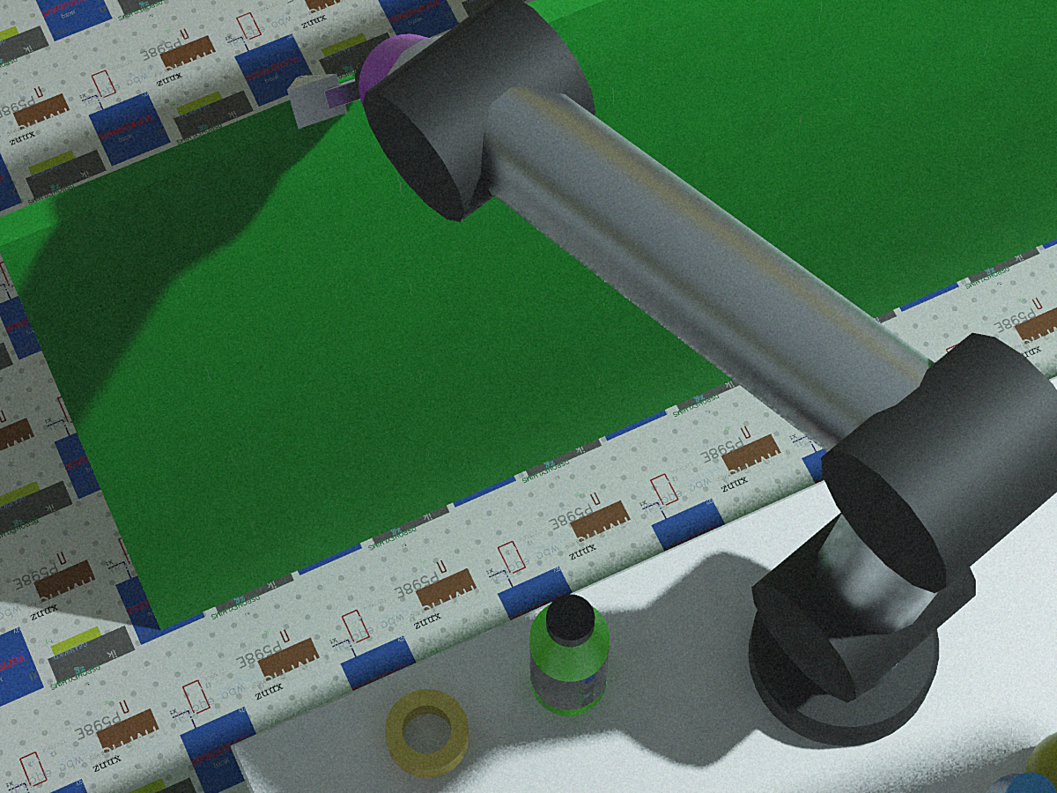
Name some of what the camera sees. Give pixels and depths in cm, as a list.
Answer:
- bottle (569,655): 161.6 cm

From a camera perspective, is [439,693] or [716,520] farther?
[716,520]

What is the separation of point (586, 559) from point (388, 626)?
0.20 metres

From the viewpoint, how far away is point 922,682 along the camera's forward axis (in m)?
1.68

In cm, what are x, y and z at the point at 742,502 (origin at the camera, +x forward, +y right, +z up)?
(249.8, 20.5, -10.1)

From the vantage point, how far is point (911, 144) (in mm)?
2238

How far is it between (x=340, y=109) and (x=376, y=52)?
6.4cm

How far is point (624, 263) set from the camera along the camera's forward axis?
143.6cm

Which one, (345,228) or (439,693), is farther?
(345,228)

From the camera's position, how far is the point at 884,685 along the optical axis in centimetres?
168.1

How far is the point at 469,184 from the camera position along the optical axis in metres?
1.50

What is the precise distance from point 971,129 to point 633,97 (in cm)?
45.5

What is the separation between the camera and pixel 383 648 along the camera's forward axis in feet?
8.01

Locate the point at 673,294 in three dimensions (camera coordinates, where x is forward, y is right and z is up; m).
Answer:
(1.417, 0.079, 0.055)

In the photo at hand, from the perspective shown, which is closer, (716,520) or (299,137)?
(299,137)

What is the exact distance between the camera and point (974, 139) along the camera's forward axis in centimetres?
229.2

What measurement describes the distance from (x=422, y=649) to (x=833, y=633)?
0.94 m

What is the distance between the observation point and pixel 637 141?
78.66 inches
